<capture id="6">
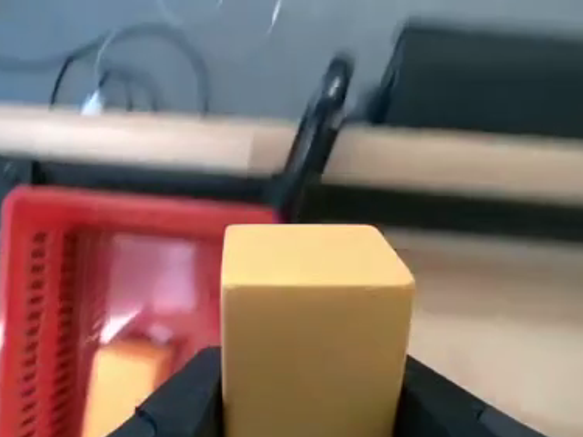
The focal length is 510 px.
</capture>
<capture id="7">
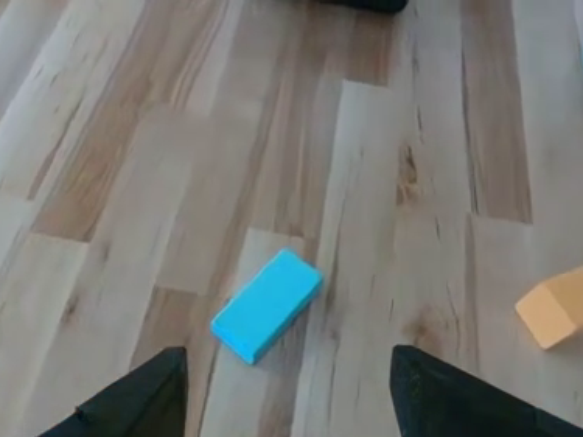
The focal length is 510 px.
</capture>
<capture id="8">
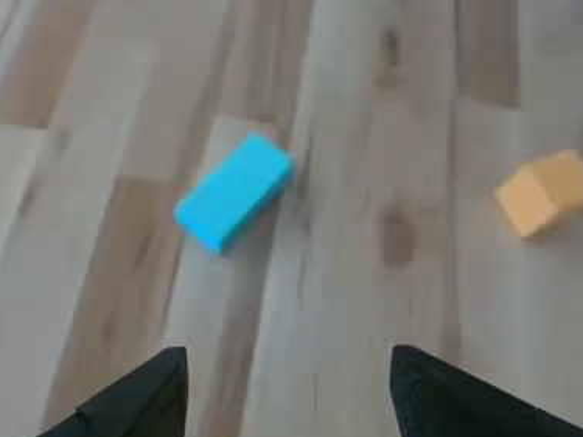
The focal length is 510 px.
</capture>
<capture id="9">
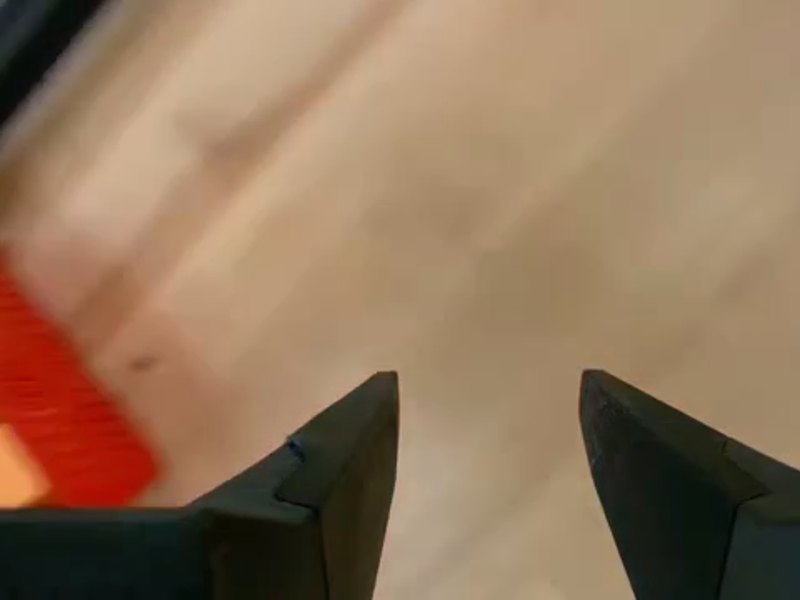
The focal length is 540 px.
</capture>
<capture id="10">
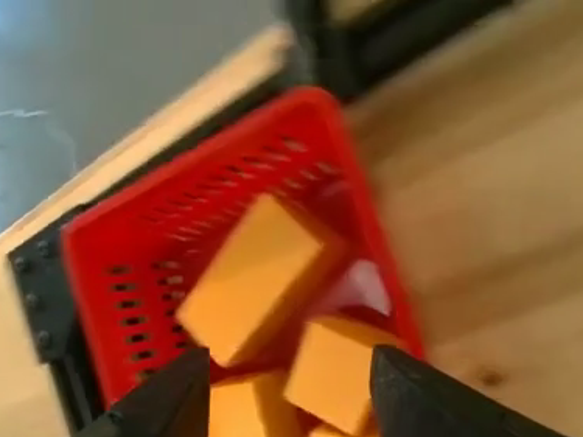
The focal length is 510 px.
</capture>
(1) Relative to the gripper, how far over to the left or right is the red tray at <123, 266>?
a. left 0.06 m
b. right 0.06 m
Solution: a. left 0.06 m
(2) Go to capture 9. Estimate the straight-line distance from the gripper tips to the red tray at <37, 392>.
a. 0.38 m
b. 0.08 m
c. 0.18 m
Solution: c. 0.18 m
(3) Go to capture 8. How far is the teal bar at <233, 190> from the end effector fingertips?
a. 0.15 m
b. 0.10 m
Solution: a. 0.15 m
